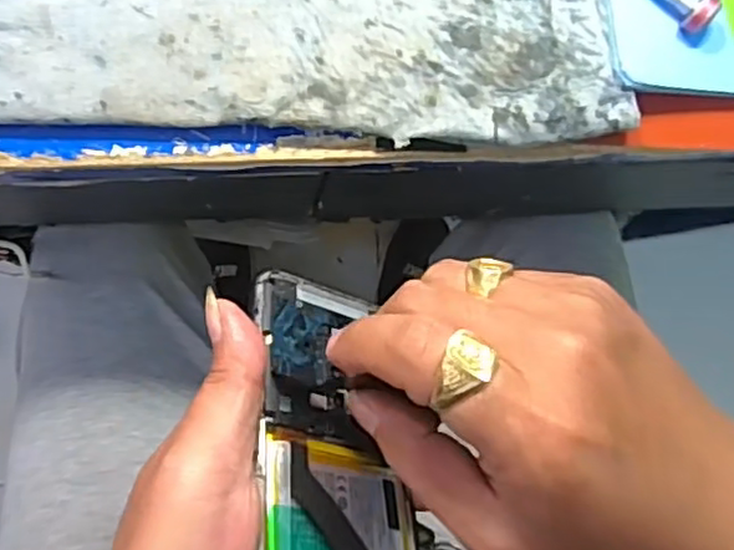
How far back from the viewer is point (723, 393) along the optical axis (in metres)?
1.258

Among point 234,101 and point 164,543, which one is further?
point 234,101

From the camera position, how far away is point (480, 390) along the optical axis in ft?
0.712

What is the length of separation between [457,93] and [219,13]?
110mm

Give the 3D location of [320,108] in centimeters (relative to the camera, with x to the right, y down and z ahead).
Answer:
(-2.1, -7.2, 31.0)

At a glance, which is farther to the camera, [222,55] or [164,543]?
[222,55]

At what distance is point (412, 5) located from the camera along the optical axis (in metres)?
0.321

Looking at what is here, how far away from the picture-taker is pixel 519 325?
9.19 inches

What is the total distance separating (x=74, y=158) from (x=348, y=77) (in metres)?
0.126

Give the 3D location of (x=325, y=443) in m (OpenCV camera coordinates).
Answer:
(-0.017, 0.059, 0.284)

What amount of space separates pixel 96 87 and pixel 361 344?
0.165 metres

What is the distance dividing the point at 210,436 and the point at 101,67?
0.165 m

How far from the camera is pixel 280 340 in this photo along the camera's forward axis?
0.290 meters

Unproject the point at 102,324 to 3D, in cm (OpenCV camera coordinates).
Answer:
(-18.9, 3.3, 52.1)

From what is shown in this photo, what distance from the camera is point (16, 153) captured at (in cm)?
30.9

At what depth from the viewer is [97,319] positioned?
1.706 feet

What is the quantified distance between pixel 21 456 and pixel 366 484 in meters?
0.327

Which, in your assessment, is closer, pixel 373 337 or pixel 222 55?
pixel 373 337

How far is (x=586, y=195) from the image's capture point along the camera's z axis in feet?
2.241

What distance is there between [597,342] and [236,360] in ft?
0.376

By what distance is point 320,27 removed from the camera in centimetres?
31.4
